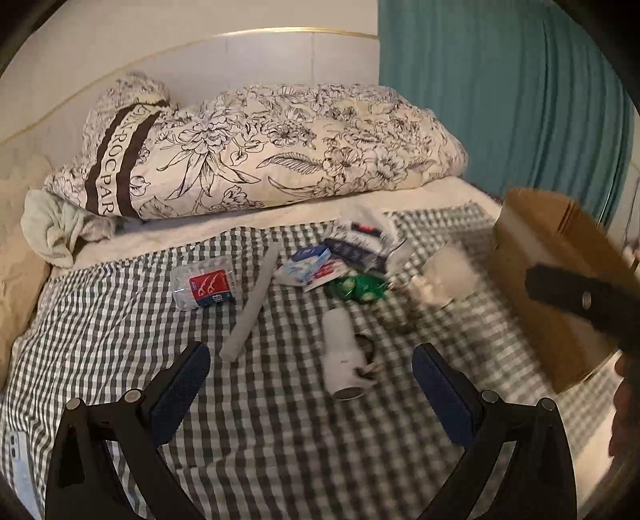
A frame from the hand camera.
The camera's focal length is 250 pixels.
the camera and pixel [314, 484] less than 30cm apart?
yes
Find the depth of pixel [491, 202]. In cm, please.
The estimated depth of pixel [491, 202] from the camera is 53.9cm.
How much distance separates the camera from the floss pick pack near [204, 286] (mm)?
The estimated depth of the floss pick pack near [204, 286] from the camera is 290mm.
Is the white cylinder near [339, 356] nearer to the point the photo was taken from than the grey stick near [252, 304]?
yes
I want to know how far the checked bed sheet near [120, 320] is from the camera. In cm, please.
The depth of the checked bed sheet near [120, 320] is 28.8cm.
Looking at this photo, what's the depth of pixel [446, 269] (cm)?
From where the picture was taken, pixel [446, 269] is about 28.7cm away.
